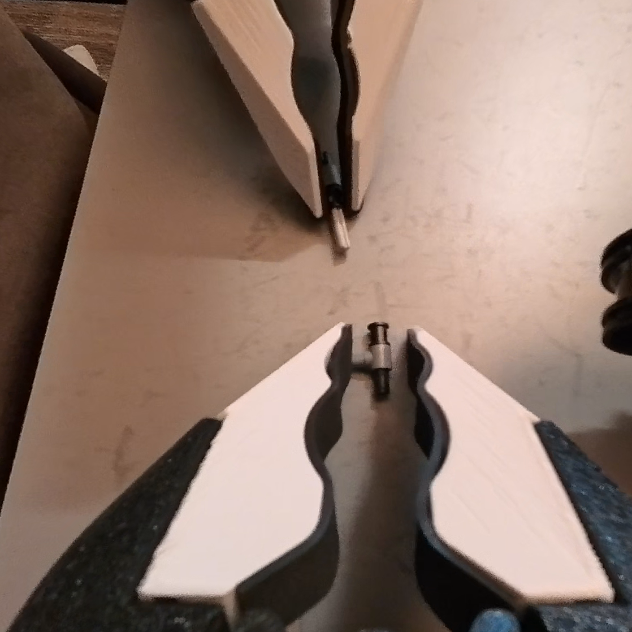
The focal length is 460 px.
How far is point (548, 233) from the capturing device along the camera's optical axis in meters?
0.161

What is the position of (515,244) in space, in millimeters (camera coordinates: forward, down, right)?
(161, -26, 75)

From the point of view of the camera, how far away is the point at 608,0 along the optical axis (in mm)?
194

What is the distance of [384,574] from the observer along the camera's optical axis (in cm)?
12.9

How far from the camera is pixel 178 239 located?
179 mm

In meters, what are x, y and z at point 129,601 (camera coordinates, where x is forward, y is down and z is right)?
(0.063, 0.039, -0.025)

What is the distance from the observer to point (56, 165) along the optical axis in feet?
0.657

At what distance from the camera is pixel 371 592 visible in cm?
12.8

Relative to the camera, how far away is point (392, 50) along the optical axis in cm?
14.5

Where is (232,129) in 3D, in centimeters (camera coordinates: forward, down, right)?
(19.3, -7.0, -2.8)

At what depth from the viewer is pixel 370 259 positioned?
166 mm

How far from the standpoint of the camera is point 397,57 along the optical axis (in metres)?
0.147
